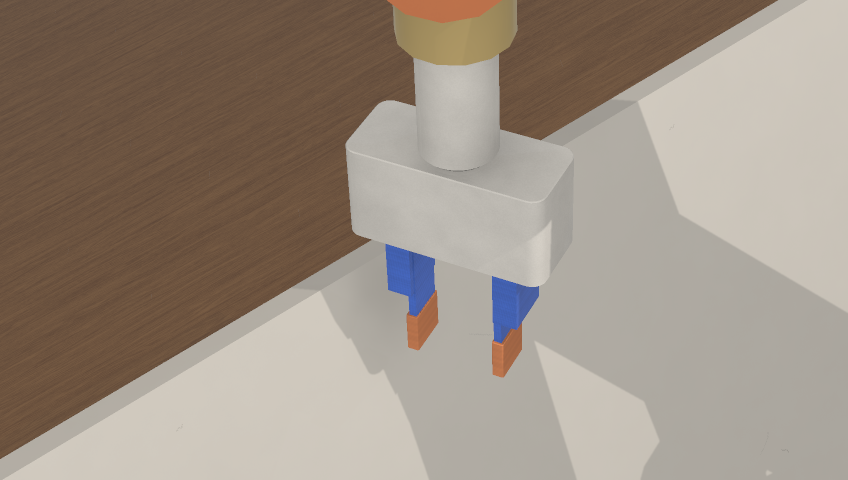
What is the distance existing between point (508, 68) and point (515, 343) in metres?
2.374

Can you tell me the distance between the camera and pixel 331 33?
3.834m

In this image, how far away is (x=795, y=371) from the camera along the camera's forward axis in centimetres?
138.1

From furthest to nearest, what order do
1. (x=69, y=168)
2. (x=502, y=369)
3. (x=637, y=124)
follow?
(x=69, y=168) > (x=637, y=124) > (x=502, y=369)

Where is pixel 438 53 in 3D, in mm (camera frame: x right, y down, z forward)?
(7, -91, 958)

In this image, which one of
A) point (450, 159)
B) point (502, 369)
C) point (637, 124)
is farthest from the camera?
point (637, 124)

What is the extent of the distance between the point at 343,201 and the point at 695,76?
6.321ft

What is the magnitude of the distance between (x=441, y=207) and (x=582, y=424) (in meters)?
0.288

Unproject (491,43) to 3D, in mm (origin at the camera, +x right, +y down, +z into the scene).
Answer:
(33, -96, 959)

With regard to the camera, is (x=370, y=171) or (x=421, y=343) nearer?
(x=370, y=171)

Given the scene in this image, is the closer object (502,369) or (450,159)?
(450,159)

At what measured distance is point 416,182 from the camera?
1.028 meters

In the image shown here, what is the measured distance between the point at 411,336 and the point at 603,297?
0.177 m

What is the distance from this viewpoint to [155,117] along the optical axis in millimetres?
3684

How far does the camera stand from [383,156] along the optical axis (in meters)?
1.032

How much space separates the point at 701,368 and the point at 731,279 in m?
0.063

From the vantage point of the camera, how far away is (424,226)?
1.046m

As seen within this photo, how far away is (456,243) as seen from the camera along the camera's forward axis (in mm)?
1043

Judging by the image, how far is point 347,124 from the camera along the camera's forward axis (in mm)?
3424

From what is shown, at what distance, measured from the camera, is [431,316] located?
1133 millimetres

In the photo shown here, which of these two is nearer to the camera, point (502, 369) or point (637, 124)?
point (502, 369)

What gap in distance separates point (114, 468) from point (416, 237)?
20.7 centimetres

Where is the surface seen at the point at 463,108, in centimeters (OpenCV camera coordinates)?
(2.0, -6.6, 99.0)
